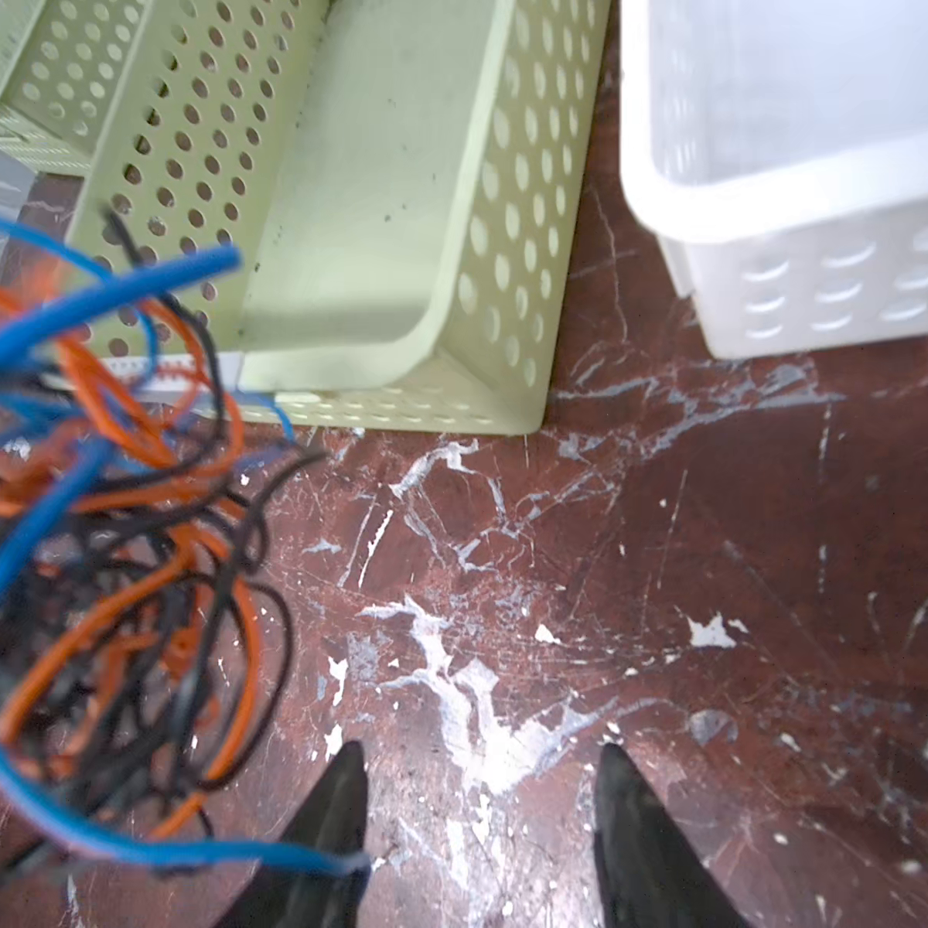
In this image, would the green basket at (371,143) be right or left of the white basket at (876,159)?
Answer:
left
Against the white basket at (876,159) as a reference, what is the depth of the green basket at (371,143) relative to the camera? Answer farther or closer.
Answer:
farther
